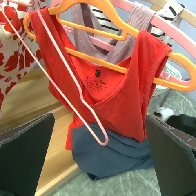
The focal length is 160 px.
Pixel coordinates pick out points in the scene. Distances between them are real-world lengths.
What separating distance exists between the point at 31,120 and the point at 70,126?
0.16m

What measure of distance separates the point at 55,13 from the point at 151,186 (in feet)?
1.87

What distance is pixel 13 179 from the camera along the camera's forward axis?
0.09m

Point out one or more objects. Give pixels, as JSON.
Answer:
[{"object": "orange hanger", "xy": [86, 55]}]

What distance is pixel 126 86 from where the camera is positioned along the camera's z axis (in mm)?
312

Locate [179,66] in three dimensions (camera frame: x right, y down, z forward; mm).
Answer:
(454, -177, 871)

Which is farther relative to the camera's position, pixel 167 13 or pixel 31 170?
pixel 167 13

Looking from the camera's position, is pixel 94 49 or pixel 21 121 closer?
pixel 94 49

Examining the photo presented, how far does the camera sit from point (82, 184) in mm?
505

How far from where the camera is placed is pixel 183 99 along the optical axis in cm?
82.2

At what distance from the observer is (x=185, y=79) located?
0.84 m

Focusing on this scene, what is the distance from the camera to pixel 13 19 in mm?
391

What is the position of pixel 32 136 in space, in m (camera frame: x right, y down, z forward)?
(-0.044, 0.026, 0.109)

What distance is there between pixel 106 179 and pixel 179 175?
49.9cm

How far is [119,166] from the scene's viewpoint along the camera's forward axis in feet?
1.58

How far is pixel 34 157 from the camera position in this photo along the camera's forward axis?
0.11 meters

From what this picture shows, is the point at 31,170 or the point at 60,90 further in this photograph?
the point at 60,90

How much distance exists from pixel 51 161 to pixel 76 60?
0.35 metres
